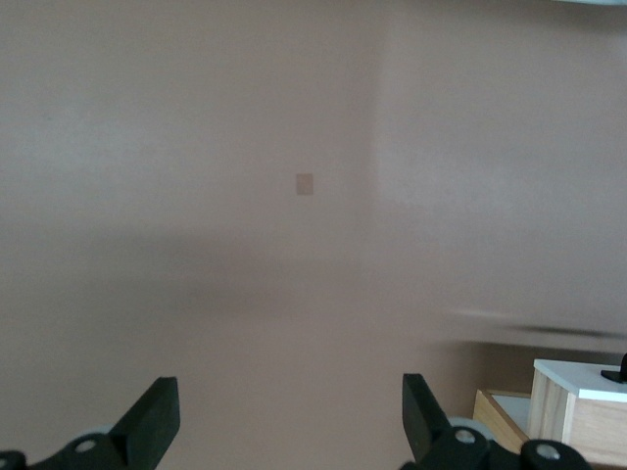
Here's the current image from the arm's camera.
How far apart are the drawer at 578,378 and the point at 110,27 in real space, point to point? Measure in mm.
717 millimeters
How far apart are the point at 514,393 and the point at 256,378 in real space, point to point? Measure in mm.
384 millimeters
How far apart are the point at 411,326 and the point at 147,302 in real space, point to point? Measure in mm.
388 millimeters
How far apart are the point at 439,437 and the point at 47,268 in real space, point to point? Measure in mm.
613 millimeters
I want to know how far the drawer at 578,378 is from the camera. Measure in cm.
40 centimeters
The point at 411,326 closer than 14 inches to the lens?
no
